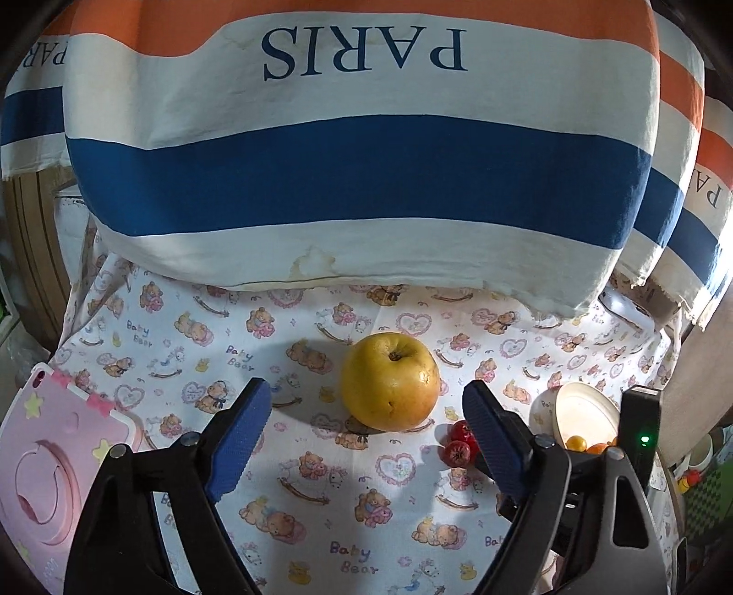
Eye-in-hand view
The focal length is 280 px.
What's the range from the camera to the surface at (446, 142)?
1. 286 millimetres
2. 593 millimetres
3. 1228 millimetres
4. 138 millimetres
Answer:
4
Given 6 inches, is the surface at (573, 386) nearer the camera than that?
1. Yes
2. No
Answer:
2
